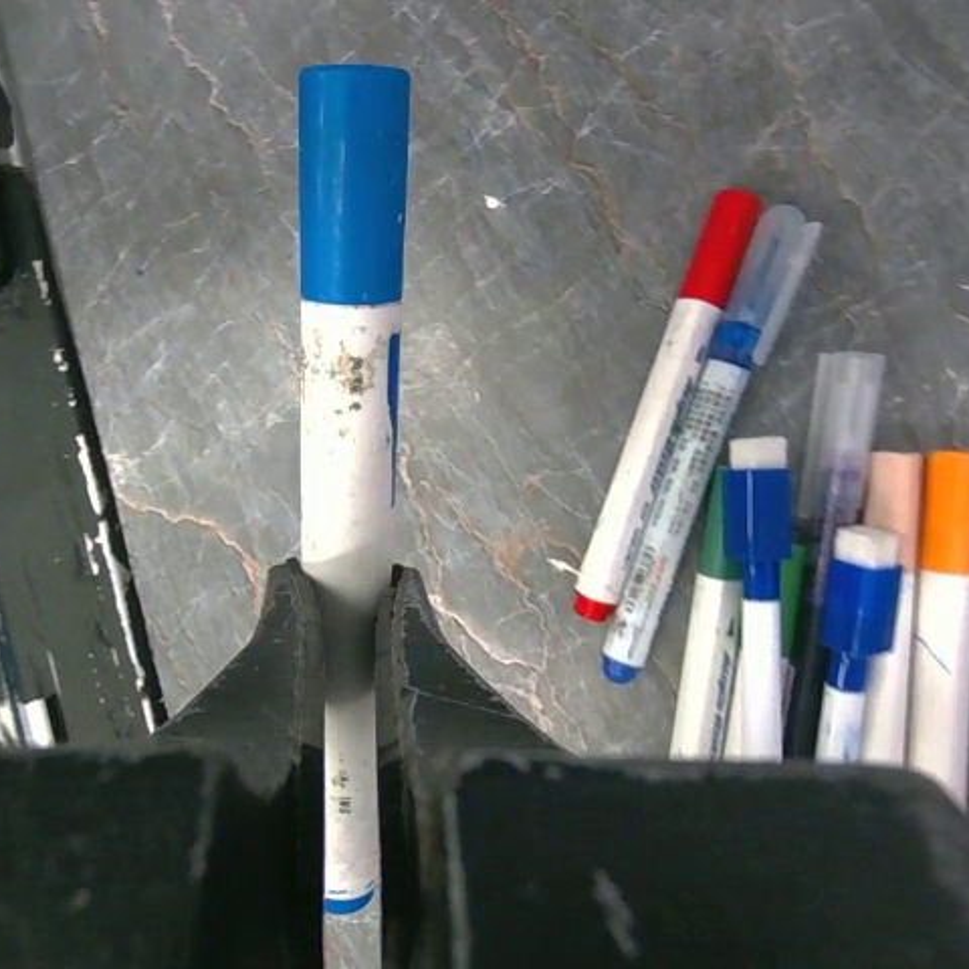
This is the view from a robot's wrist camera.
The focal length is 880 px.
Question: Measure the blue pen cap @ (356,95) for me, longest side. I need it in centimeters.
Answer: 3.0 cm.

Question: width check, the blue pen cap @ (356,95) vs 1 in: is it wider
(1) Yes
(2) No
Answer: (2)

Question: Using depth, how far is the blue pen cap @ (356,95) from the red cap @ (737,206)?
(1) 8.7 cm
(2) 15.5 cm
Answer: (2)

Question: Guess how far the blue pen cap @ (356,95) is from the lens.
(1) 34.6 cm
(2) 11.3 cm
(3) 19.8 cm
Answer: (2)

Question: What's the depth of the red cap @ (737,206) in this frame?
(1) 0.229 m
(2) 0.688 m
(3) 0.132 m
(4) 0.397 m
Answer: (1)

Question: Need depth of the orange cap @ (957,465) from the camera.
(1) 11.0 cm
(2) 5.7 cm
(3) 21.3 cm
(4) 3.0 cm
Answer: (3)

